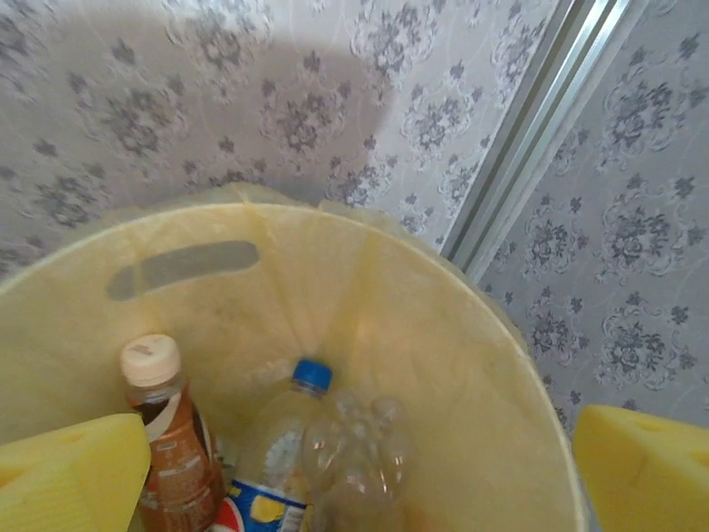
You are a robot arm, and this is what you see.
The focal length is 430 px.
1. Which side of the brown bottle at (166,444), right or left in the camera view, faces away from the blue-capped bottle at (291,438)?
left
2. In image terms, which way, left or right, should the gripper shift to go from the blue-capped bottle at (291,438) over to the brown bottle at (166,444)?
left
